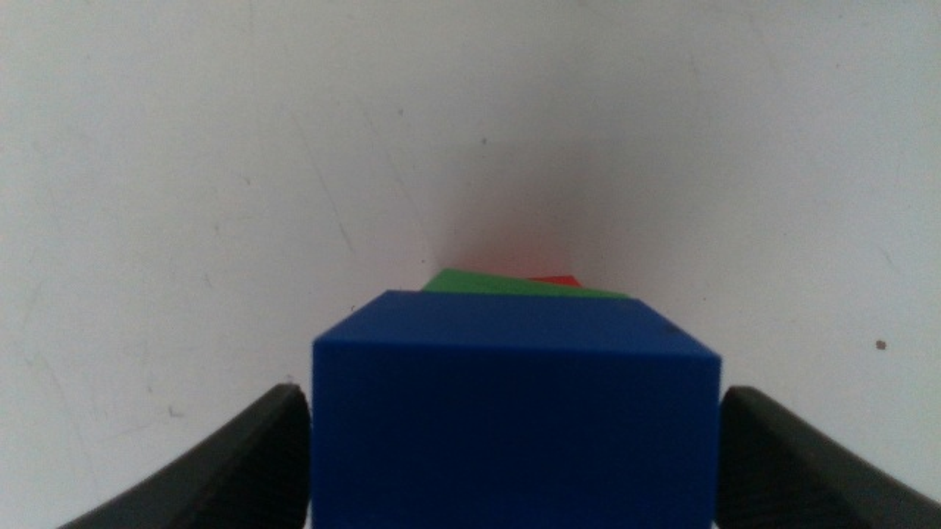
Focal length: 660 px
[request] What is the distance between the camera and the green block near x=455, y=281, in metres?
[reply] Roughly 0.229 m from the viewpoint.
